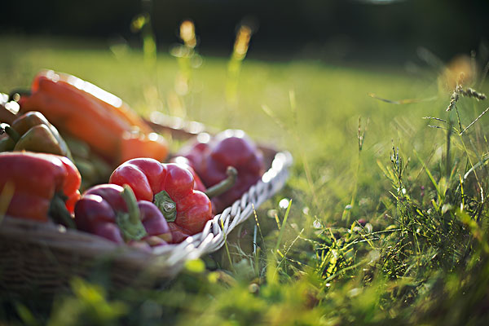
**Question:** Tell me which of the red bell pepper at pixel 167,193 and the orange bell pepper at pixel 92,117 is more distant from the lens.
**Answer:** The orange bell pepper.

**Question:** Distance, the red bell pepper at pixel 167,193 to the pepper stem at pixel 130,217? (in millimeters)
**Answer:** 68 millimeters.

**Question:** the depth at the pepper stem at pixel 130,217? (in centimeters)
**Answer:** 47.0 centimeters.

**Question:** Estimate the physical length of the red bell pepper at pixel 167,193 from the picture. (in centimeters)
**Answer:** 8.5 centimeters.

